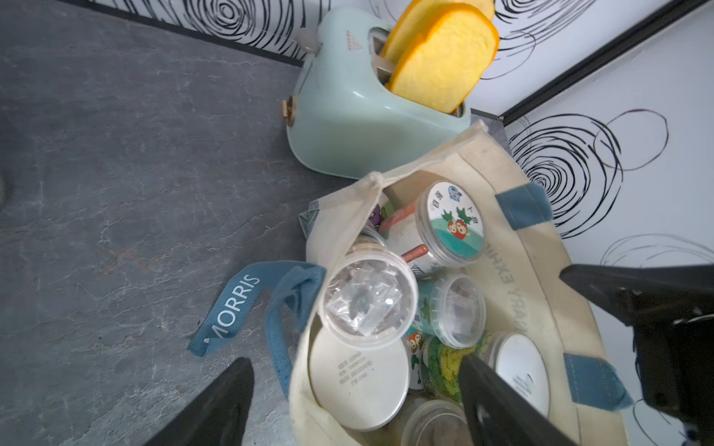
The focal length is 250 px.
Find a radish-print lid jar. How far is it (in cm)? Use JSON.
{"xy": [432, 231], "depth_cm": 22.7}
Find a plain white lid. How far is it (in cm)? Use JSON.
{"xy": [363, 406], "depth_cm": 19.1}
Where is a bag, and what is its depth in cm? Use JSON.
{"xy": [534, 305], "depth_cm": 25.9}
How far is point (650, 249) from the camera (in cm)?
53.6
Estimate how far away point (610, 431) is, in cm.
20.7
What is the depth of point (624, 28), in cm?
53.1
